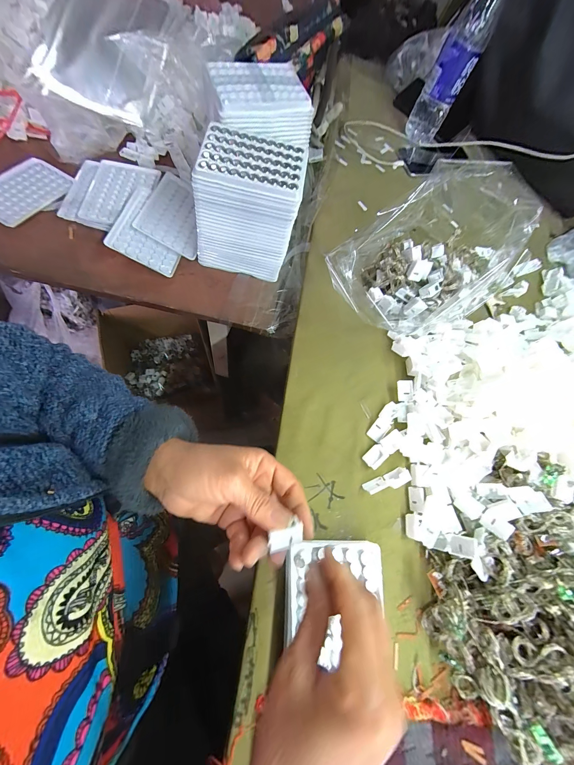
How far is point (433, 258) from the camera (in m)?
0.331
